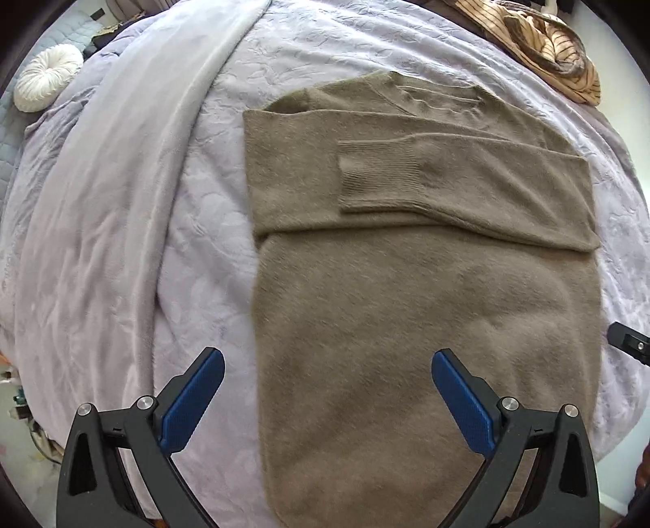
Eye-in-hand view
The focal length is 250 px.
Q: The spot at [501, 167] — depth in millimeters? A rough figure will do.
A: 226 mm
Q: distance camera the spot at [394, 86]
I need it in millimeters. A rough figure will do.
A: 239 mm
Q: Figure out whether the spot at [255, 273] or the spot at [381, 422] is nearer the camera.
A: the spot at [381, 422]
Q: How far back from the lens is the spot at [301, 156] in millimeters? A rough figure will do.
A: 228 mm
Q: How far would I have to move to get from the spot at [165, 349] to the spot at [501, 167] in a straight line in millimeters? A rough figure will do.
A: 426 mm
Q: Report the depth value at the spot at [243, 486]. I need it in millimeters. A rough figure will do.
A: 175 mm
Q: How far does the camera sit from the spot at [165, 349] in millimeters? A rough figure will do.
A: 212 mm
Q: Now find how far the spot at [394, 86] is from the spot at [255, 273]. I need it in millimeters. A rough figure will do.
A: 277 mm
